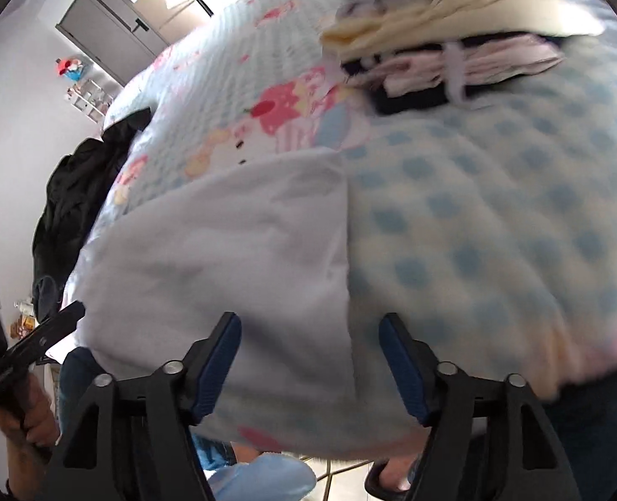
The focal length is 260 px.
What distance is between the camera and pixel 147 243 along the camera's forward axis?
7.09 inches

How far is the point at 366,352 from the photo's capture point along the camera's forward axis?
11.9 cm

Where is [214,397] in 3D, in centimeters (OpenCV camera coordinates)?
(-3.3, 5.2, 7.6)

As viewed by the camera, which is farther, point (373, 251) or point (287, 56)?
point (287, 56)

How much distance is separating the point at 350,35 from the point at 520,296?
0.682 ft

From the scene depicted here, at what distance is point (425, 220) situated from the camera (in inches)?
4.73

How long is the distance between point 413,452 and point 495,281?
0.094 meters

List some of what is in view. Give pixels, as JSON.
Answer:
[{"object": "grey cabinet", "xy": [107, 31]}]

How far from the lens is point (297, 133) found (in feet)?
0.701

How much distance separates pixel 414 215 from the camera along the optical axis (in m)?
0.124

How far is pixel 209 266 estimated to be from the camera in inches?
5.78

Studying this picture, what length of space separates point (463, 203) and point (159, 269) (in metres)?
0.201

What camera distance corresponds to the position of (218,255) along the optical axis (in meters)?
0.147

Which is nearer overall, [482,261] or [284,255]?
[482,261]

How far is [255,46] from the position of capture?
1.335ft

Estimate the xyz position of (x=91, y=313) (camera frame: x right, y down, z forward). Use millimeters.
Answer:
(-239, 69, 203)

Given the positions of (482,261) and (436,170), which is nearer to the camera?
(482,261)

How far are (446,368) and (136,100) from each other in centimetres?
125.4
